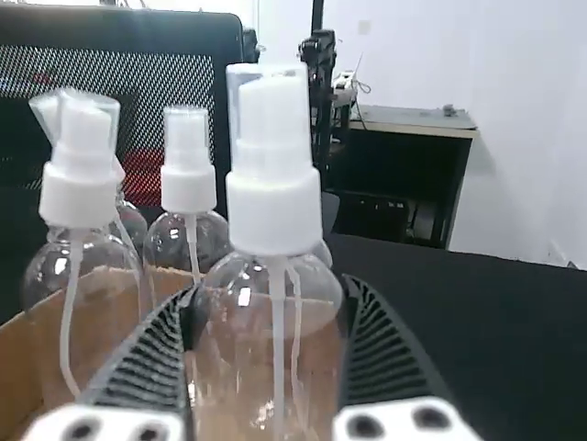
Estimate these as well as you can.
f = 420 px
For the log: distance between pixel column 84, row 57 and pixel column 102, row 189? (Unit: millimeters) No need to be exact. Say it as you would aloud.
three hundred fifty-seven millimetres

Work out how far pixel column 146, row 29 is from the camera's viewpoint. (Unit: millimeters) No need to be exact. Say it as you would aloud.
four hundred millimetres

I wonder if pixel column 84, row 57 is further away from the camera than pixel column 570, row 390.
yes

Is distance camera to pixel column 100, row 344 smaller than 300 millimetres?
yes

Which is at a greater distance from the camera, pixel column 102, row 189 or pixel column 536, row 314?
pixel column 536, row 314

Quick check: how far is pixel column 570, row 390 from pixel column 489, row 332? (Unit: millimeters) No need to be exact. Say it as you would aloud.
fifty-four millimetres

